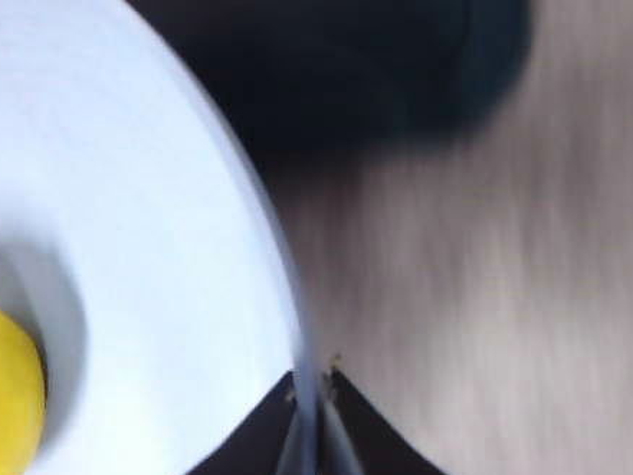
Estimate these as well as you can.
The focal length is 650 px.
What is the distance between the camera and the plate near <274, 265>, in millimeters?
It's 137mm away.
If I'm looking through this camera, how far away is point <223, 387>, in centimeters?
That's 15.5cm.
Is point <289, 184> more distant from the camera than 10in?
Nope
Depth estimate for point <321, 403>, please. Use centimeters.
Somewhere near 11.5cm.
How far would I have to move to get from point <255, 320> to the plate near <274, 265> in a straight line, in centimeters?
1.8cm
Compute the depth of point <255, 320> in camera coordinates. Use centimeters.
Around 14.8cm.
